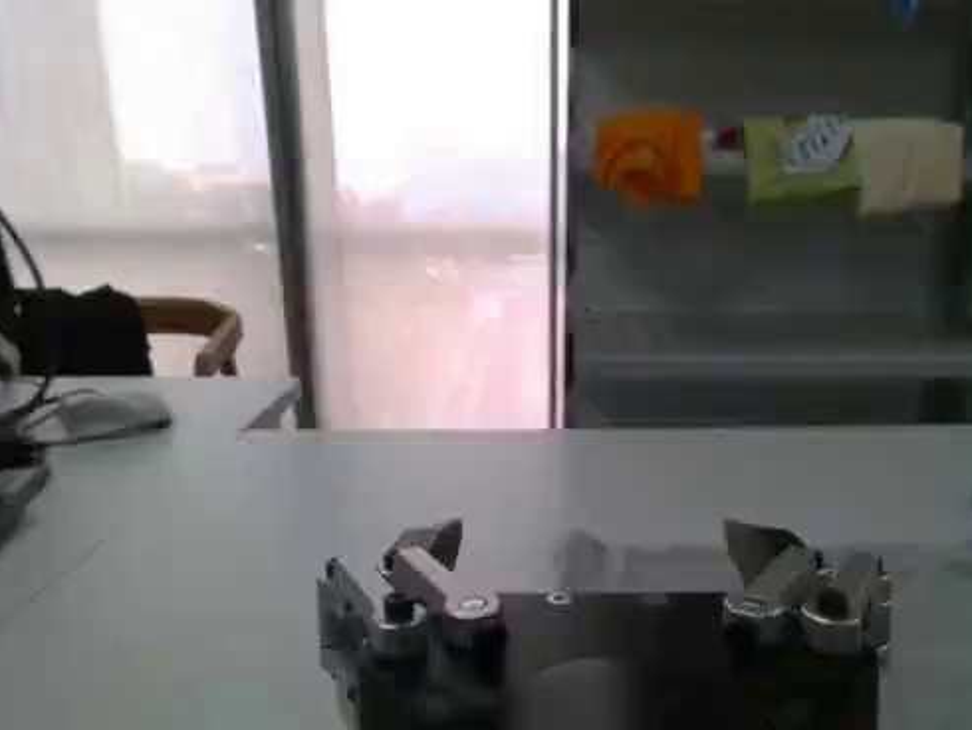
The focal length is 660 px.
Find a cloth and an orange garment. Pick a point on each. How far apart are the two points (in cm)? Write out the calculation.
Cloth: at (907, 151), depth ≈ 111.0 cm
Orange garment: at (647, 155), depth ≈ 107.5 cm
Offset in the image plane ≈ 45.0 cm
Depth offset = 111.0 - 107.5 = 3.5 cm
Straight-line distance = √(offset in the image plane² + depth offset²) = √(45.0² + 3.5²) = 45.1 cm
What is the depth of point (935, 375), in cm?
119.3
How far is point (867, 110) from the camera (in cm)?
148.7
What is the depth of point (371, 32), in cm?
161.1
